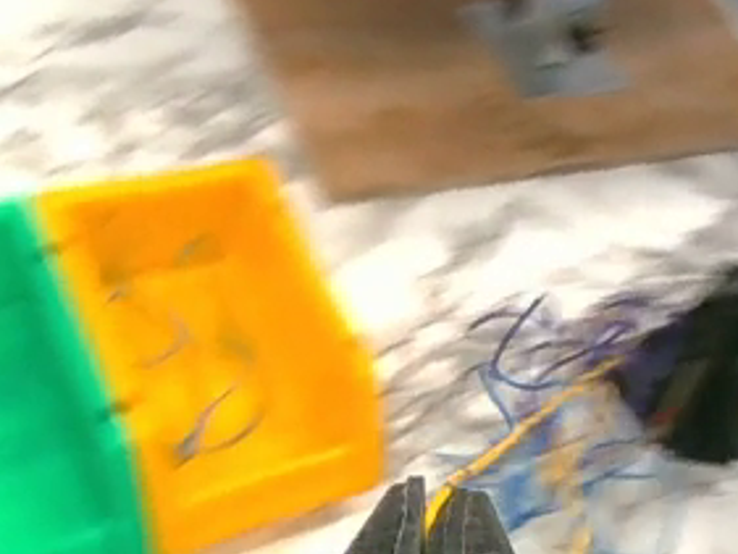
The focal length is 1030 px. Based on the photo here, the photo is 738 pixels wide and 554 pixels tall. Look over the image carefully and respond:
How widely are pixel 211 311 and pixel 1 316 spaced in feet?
0.355

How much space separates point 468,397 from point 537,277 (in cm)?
11.3

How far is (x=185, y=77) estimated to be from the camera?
704 mm

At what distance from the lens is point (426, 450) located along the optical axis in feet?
1.888

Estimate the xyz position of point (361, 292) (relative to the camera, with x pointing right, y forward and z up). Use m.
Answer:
(-0.003, 0.633, -0.011)

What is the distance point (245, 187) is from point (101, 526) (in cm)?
19.5

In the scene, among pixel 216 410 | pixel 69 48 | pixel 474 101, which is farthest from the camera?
pixel 474 101

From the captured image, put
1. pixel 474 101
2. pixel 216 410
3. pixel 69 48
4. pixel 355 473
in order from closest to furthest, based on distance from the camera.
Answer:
pixel 355 473 → pixel 216 410 → pixel 69 48 → pixel 474 101

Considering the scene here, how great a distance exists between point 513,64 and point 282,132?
195 mm

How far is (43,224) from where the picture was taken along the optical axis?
50.6cm

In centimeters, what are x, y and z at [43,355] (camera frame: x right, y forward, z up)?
(-16.4, 54.2, -4.1)

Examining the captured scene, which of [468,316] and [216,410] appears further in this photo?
[468,316]

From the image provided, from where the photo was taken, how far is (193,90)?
2.291 feet

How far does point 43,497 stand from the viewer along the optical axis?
50.6 cm

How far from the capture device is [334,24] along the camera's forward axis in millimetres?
754

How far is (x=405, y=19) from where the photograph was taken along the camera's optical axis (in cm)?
77.6

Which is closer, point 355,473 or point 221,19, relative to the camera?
point 355,473

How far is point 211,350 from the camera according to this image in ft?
1.897

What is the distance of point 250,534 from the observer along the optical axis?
522 millimetres

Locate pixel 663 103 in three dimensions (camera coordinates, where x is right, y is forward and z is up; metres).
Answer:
(0.232, 0.804, 0.136)

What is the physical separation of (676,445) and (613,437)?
0.126 meters

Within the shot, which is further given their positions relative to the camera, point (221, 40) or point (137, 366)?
point (221, 40)

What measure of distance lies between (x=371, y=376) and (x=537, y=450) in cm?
14.0
